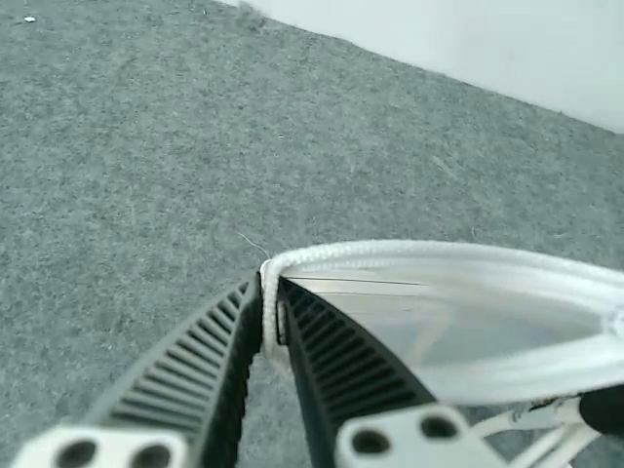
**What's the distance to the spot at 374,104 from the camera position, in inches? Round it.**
The camera is 16 inches from the spot at 374,104.

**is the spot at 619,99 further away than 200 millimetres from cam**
yes

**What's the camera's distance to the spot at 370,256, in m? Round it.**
It's about 0.15 metres away.

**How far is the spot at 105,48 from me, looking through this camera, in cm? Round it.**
Its depth is about 39 centimetres.

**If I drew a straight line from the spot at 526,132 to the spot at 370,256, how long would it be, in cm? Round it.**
Around 32 centimetres, point to point.

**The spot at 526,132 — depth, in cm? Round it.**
The spot at 526,132 sits about 40 centimetres away.

